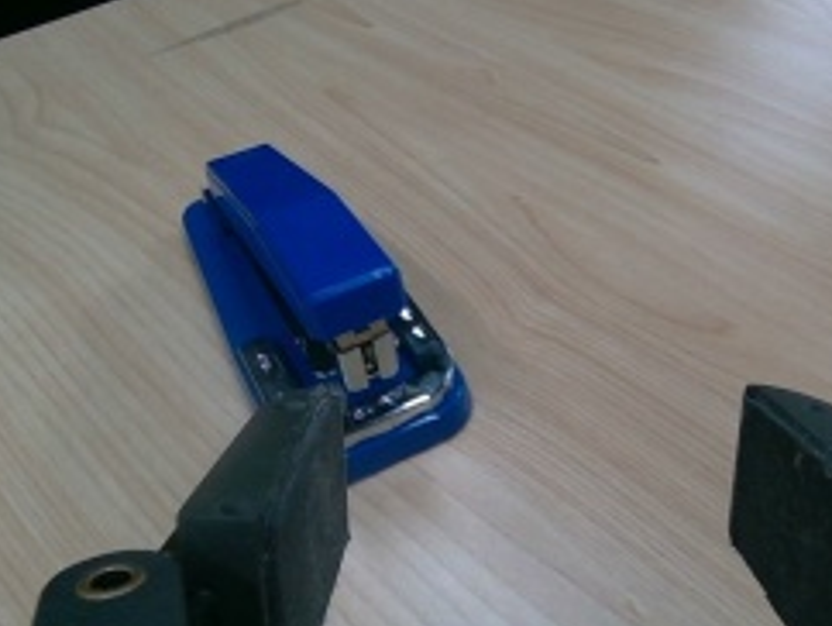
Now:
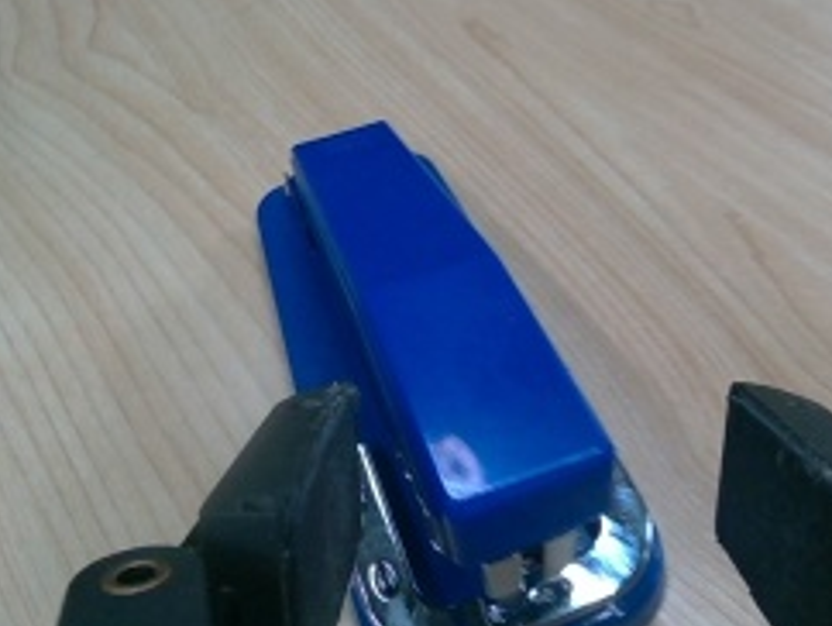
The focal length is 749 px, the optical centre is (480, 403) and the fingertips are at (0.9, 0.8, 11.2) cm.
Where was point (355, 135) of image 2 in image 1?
[250, 154]
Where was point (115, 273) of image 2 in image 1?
[78, 269]
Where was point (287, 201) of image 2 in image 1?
[204, 207]
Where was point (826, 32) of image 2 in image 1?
[581, 82]
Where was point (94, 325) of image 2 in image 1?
[67, 301]
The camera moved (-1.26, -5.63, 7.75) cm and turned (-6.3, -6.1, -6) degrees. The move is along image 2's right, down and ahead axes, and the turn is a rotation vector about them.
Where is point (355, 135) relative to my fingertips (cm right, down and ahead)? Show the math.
Same point in image 1: (250, 154)
Lens distortion: small
With the camera's turn undone = (250, 154) rotated by (6.3, 6.1, 6) degrees = (358, 47)
Disparity in y = 47 - 135 = -88 px
Pixels from centre = 47 - 403 = -356 px
Depth = (focal length * move down - pixels from centre * move ahead) / disparity = (749 * (-5.63) - (-356) * 7.75) / (-88) = (-4216.87 - (-2759)) / (-88) = -1457.87 / (-88) = 16.6 cm
Right of the camera = (x - centre x) * depth / focal length = (355 - 480) * 16.6 / 749 = -2.8 cm
Down from the camera = (y - centre y) * depth / focal length = (135 - 403) * 16.6 / 749 = -5.9 cm
Offset = (right, down, depth) - fingertips = (-2.8, -5.9, 16.6) - (0.9, 0.8, 11.2) = (-3.7, -6.7, 5.4) cm
Between the fingers? no
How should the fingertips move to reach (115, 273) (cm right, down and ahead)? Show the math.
Same point in image 1: (78, 269)
Lens distortion: small
With the camera's turn undone = (78, 269) rotated by (6.3, 6.1, 6) degrees = (186, 154)
Disparity in y = 154 - 273 = -119 px
Pixels from centre = 154 - 403 = -249 px
Depth = (focal length * move down - pixels from centre * move ahead) / disparity = (749 * (-5.63) - (-249) * 7.75) / (-119) = (-4216.87 - (-1929.75)) / (-119) = -2287.12 / (-119) = 19.2 cm
Right of the camera = (x - centre x) * depth / focal length = (115 - 480) * 19.2 / 749 = -9.4 cm
Down from the camera = (y - centre y) * depth / focal length = (273 - 403) * 19.2 / 749 = -3.3 cm
Offset = (right, down, depth) - fingertips = (-9.4, -3.3, 19.2) - (0.9, 0.8, 11.2) = (-10.3, -4.1, 8.0) cm
Between the fingers? no
